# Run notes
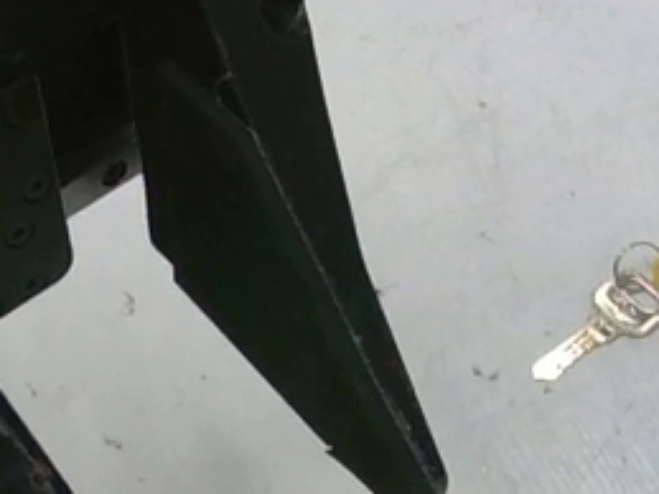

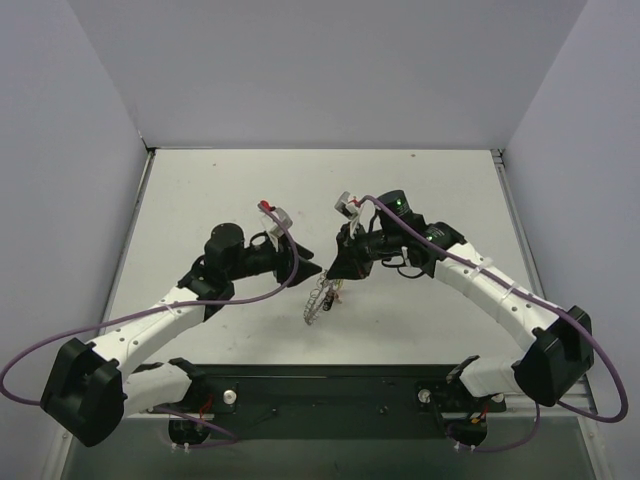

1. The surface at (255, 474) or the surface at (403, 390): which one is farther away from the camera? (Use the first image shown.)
the surface at (255, 474)
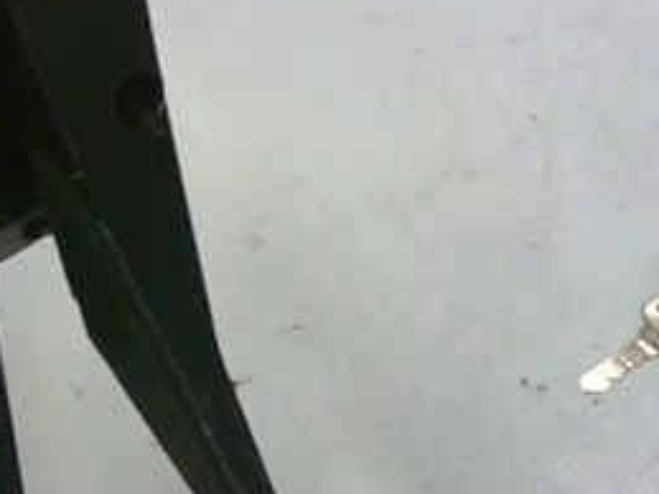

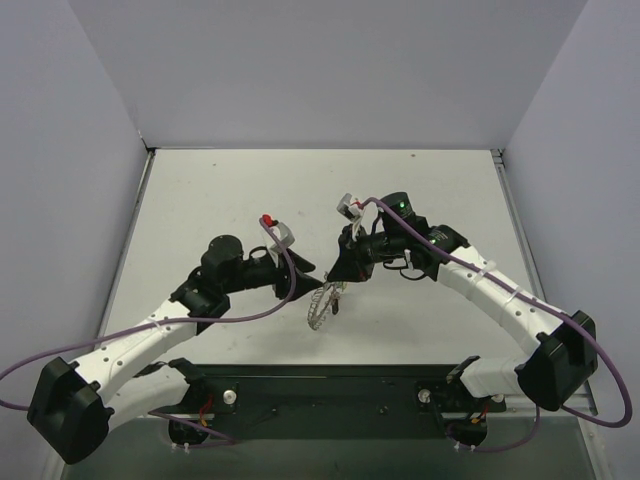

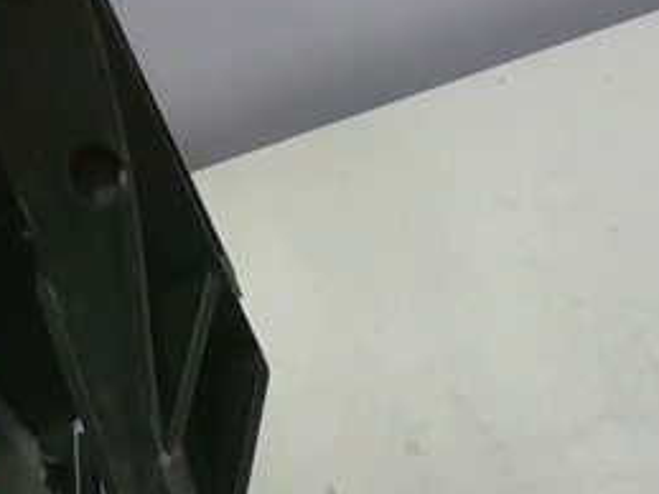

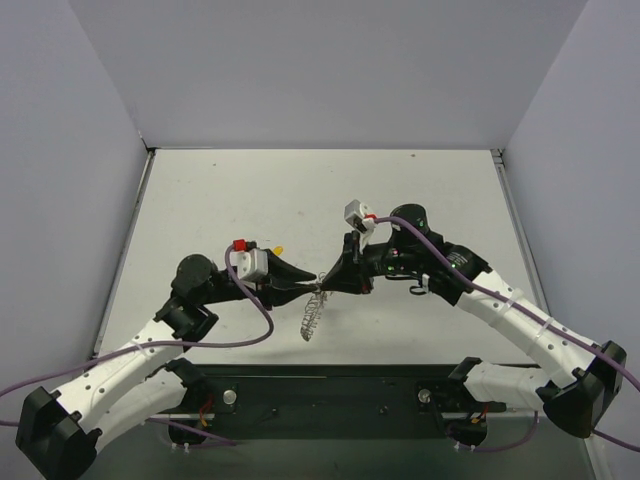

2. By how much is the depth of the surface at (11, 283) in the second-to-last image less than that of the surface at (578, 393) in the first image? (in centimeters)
19.4cm
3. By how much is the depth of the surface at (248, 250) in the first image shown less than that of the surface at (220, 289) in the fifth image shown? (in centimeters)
3.2cm
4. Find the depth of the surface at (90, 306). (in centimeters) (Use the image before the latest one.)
13.8cm
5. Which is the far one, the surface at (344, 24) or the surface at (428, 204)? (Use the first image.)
the surface at (344, 24)
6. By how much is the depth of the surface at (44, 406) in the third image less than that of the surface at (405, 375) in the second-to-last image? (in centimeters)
8.6cm
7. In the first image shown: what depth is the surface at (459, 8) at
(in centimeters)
47.7cm
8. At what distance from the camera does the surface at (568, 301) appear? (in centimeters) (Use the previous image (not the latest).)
54.0cm
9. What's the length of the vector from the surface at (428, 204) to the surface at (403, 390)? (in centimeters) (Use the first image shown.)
27.8cm
